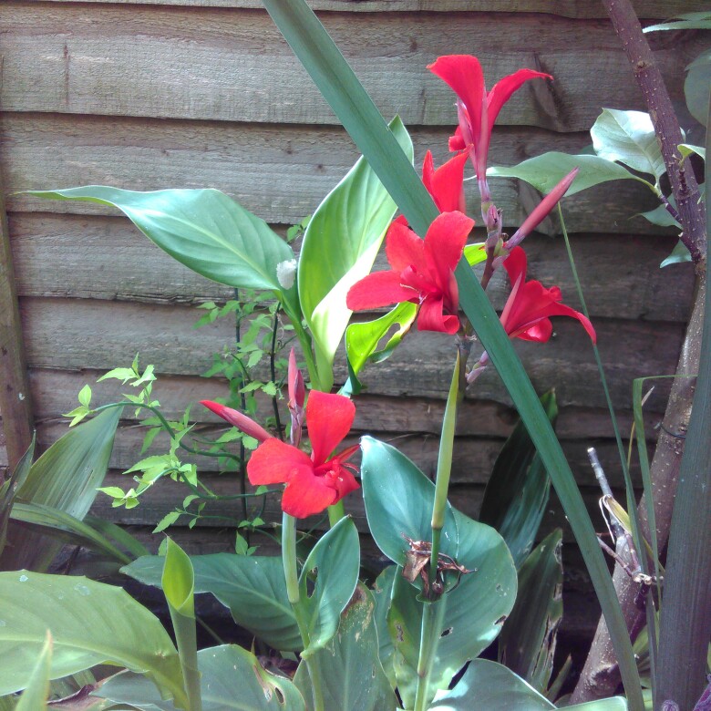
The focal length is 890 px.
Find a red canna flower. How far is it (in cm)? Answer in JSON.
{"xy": [477, 104], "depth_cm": 92.9}
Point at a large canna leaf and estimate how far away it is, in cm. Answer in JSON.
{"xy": [200, 232], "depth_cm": 121.1}
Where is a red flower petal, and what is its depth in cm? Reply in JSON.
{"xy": [463, 83], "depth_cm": 91.5}
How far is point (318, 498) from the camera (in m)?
0.928
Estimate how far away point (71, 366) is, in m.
1.730
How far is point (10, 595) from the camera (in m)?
0.969
